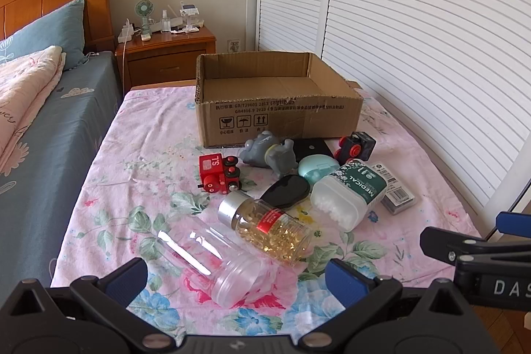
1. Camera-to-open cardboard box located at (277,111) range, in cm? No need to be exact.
approx. 37cm
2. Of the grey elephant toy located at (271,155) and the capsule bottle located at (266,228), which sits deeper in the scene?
the grey elephant toy
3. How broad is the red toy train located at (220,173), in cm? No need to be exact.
approx. 5cm
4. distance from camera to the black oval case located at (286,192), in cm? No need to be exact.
approx. 32cm
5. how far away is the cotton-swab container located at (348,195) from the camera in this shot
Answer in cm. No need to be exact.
approx. 27cm
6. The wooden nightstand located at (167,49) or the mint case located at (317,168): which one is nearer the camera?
the mint case
